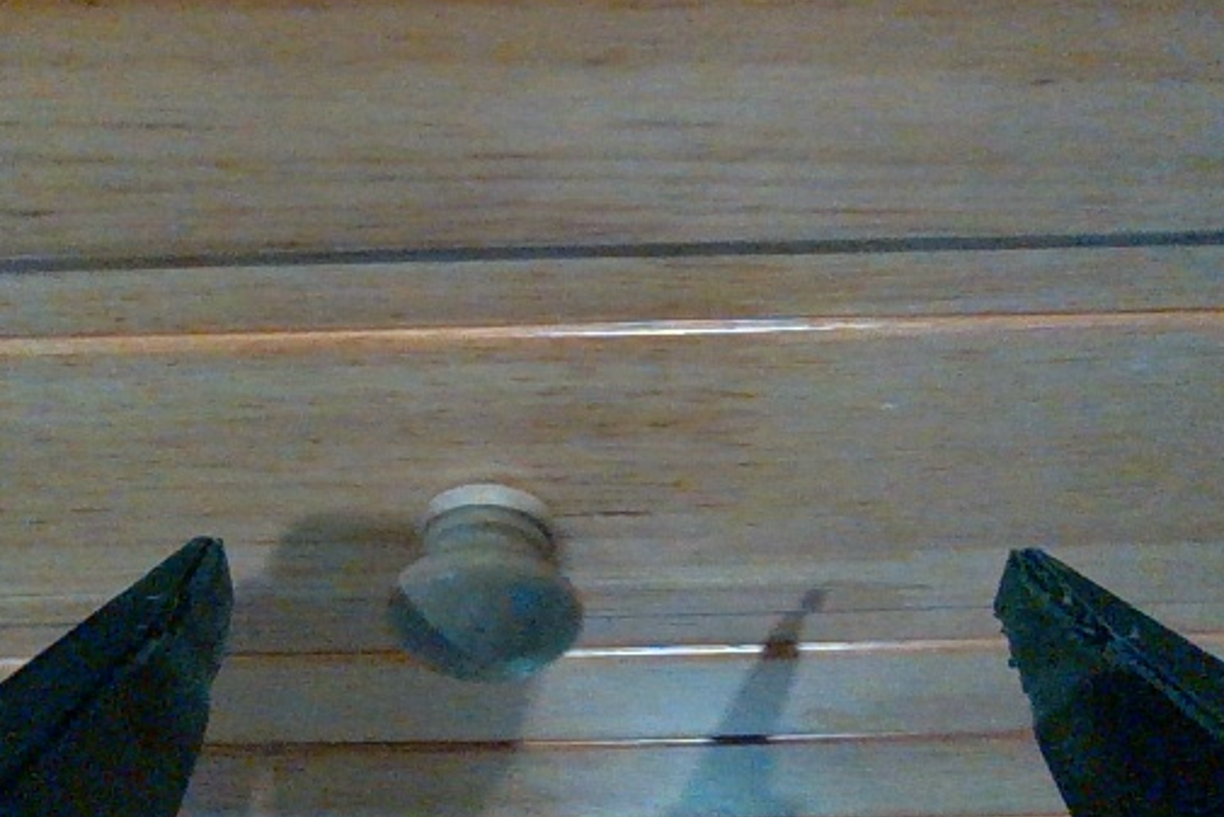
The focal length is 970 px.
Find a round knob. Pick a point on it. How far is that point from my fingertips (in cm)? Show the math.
Where the fingertips would meet: at (610, 581), depth ~ 10.2 cm
Round knob: at (485, 587), depth ~ 11.7 cm
Forward = object depth - fingertip depth = 11.7 - 10.2 = 1.5 cm
Right of the fingertips ~ -1.4 cm
Down from the fingertips ~ 0.4 cm
Distance = sqrt(forward**2 + right**2 + down**2) = sqrt(1.5**2 + (-1.4)**2 + 0.4**2) = 2.1 cm
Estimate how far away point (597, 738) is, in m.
0.177
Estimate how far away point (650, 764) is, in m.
0.183
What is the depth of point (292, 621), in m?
0.145
